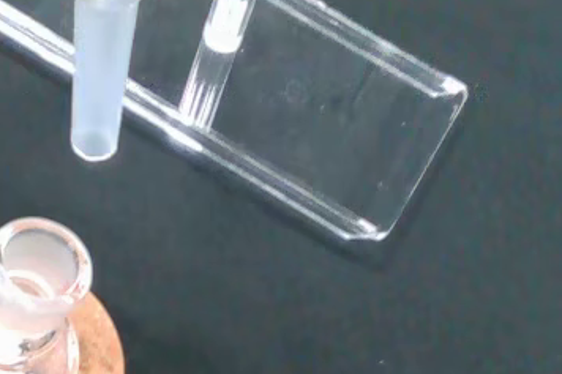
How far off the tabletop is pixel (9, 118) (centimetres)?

0.0 cm

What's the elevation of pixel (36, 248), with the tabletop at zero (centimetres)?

9.7 cm

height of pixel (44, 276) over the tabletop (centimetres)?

9.3 cm

